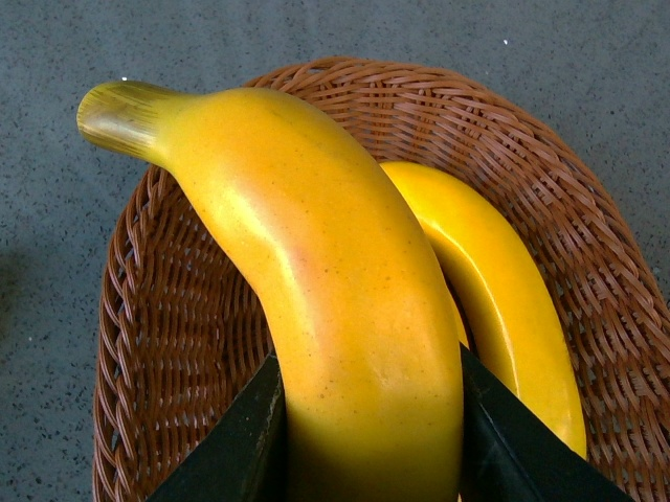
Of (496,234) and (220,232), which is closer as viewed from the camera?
(220,232)

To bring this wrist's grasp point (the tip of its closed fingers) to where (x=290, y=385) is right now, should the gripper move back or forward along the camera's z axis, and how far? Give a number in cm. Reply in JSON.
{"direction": "back", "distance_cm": 2.4}

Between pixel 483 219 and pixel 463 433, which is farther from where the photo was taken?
pixel 483 219

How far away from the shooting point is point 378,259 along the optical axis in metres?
0.07

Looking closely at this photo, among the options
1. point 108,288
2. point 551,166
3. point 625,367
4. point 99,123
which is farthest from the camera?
point 551,166

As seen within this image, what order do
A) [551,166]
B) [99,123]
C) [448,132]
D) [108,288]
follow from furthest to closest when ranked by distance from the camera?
[448,132] > [551,166] > [108,288] > [99,123]

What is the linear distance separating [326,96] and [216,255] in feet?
0.34

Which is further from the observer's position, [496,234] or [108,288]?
[496,234]

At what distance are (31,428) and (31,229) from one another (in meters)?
0.11

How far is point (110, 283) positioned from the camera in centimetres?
17.4

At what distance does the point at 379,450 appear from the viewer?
71 mm

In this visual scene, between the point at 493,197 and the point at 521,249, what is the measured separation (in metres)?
0.05

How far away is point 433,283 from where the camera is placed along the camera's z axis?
7.7 cm

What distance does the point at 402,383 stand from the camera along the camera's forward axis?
7.1 cm

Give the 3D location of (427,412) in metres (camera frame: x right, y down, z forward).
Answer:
(0.016, 0.027, 0.072)

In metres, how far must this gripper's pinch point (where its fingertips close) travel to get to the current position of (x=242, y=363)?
0.13

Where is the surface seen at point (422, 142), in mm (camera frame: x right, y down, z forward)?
(51, -66, 244)

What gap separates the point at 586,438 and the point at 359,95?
0.676ft

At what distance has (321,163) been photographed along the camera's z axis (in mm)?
78

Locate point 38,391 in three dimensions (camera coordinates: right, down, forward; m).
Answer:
(-0.155, 0.071, 0.215)

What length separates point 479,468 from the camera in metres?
0.07

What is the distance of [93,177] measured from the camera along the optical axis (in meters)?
0.26

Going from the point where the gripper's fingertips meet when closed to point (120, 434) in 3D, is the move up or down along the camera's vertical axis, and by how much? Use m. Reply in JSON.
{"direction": "down", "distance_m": 0.043}

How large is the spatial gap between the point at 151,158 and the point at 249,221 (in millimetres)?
37

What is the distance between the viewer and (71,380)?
0.716 ft

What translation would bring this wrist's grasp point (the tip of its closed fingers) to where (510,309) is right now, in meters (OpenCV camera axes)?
(0.072, 0.002, 0.089)

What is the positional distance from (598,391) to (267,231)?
200mm
